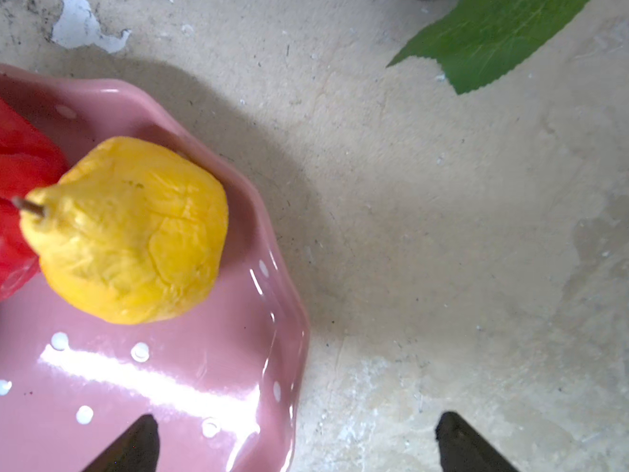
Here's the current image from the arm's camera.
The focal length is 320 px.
- what sideways move puts the gripper in line with the yellow toy lemon at (x=124, y=230), in cm? Reply in plain English.
- Taken left-right from the claw, the yellow toy lemon at (x=124, y=230) is located 4.2 cm to the left.
- In this wrist-cam shot, is the fruit bowl at (x=64, y=376) on the left or the right side of the fingers? Reply in plain English.
- With the gripper as reference, the fruit bowl at (x=64, y=376) sits to the left.
- Estimate how much forward motion is left before the fingertips come level with the fruit bowl at (x=64, y=376). Report lengths in cm. Reply in plain English.
- Along where the gripper points, the separation between its tips and the fruit bowl at (x=64, y=376) is 3.4 cm.
- By how much should the gripper move forward to bring its tips level with the yellow toy lemon at (x=124, y=230), in cm? Reply in plain English.
- Only counting the approach direction, the yellow toy lemon at (x=124, y=230) is forward of the fingertip plane by 0.8 cm.
- In the gripper frame, how far must I translate up or down so I'm aligned with the yellow toy lemon at (x=124, y=230), in cm? Reply in plain English.
- To line the gripper up with the yellow toy lemon at (x=124, y=230) in its own frame, it must move 5.8 cm up.
